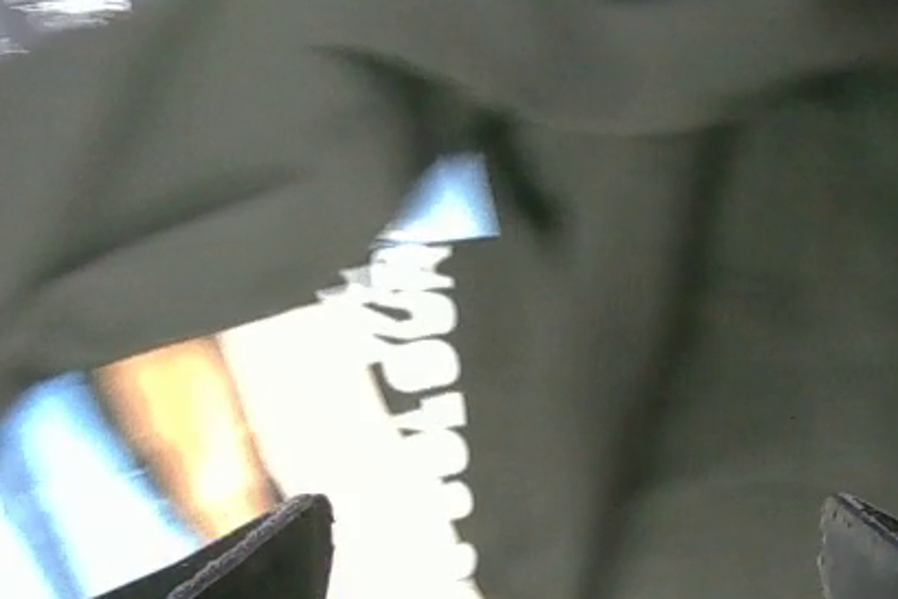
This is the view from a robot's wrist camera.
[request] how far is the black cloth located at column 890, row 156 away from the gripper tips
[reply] 4.2 inches
